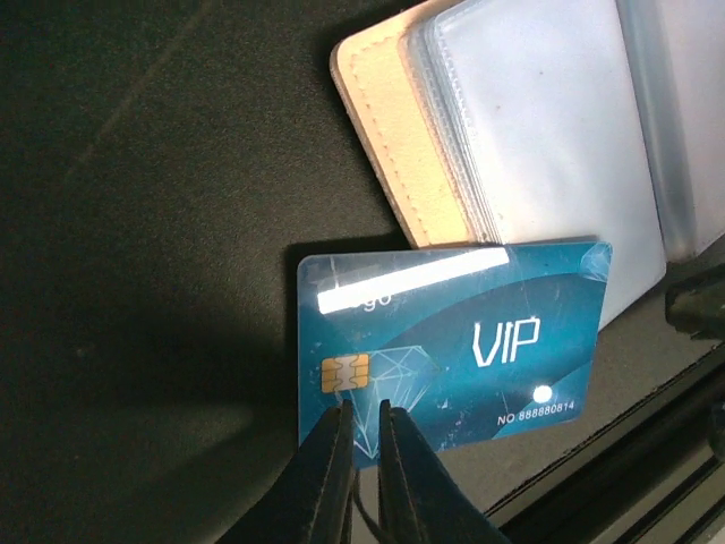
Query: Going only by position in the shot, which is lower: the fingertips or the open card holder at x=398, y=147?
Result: The fingertips
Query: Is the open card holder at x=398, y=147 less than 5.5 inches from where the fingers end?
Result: Yes
